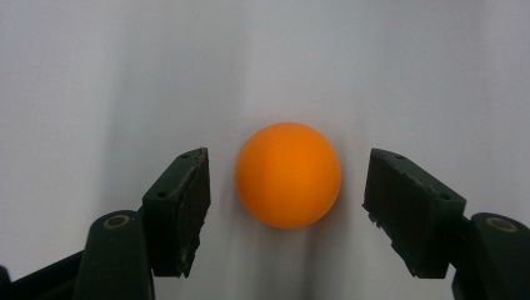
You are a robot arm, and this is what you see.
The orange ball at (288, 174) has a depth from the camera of 9 cm.
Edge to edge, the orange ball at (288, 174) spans 4 cm.
